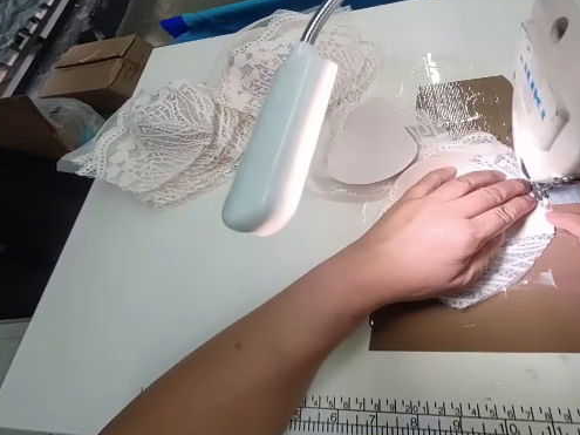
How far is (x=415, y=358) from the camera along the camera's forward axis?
0.269 m

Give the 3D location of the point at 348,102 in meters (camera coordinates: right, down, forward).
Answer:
(0.055, -0.149, 0.332)

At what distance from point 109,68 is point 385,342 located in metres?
1.764

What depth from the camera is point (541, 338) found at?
0.768 feet

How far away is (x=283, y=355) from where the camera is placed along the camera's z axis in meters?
0.253

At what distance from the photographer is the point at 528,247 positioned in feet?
0.811

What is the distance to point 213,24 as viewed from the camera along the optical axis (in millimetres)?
516

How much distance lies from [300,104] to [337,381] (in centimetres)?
26.2

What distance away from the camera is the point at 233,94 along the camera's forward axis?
349 millimetres

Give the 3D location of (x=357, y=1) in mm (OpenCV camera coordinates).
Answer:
(74, -340, 363)

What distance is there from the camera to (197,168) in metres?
0.379

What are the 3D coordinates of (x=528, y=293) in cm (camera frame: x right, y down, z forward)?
(16.2, 6.8, 24.5)

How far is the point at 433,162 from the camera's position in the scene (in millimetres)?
285

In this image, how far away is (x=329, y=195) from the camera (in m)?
0.322
